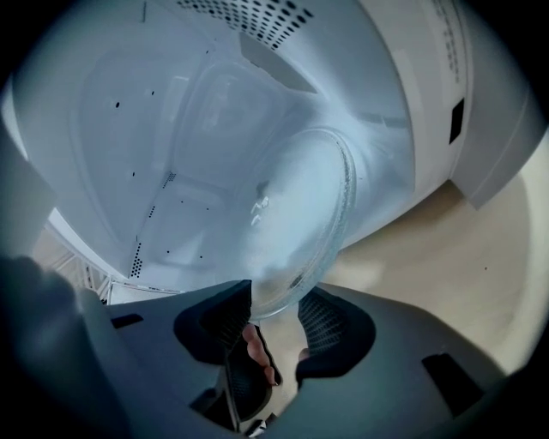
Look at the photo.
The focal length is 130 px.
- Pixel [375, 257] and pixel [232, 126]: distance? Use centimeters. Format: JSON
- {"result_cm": 31.1}
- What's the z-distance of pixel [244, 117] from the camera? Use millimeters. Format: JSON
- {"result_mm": 212}
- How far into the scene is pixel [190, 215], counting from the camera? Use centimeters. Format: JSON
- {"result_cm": 26.9}
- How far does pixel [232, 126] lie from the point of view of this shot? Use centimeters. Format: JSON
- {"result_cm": 22.3}
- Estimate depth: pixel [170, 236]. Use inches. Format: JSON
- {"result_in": 8.4}
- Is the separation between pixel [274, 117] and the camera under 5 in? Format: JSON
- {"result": false}
